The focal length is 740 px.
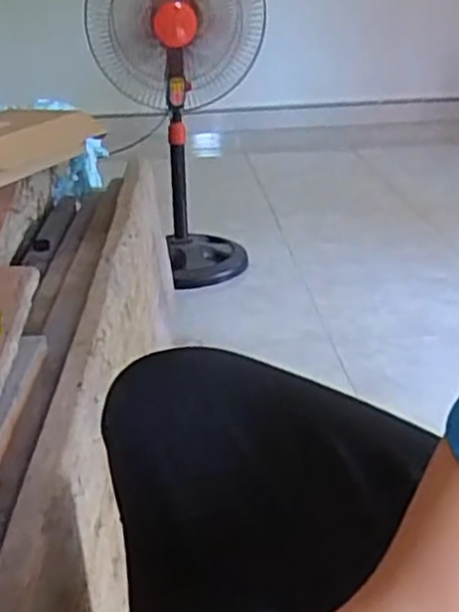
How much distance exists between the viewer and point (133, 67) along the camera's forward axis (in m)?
1.67

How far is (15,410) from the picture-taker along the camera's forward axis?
722mm

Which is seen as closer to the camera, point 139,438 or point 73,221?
point 139,438

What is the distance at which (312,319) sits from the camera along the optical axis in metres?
1.77

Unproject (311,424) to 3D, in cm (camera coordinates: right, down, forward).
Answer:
(5.9, 8.6, 53.9)

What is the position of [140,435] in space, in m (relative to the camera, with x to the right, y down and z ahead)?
(-0.064, 0.093, 0.525)

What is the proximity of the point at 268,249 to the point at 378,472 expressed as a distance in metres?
1.59

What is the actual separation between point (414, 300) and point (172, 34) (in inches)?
33.73

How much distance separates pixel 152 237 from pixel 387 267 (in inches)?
35.73

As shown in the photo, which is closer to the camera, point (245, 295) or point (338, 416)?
point (338, 416)

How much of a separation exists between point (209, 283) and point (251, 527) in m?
1.43

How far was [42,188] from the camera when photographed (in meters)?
1.35

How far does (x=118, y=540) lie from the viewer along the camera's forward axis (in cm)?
77.7

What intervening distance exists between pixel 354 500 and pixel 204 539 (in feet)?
0.37

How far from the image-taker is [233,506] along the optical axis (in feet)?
1.78

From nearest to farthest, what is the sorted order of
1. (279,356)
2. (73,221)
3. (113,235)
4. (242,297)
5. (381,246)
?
(113,235) < (73,221) < (279,356) < (242,297) < (381,246)

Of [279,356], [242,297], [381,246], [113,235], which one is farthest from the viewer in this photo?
[381,246]

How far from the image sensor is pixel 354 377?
4.932 feet

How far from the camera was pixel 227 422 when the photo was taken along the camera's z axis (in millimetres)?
535

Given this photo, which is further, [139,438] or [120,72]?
[120,72]

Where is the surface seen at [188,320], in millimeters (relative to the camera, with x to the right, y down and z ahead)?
(-100, 35, 1768)

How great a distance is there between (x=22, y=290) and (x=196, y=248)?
1226 mm

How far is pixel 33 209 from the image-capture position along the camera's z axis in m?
1.23
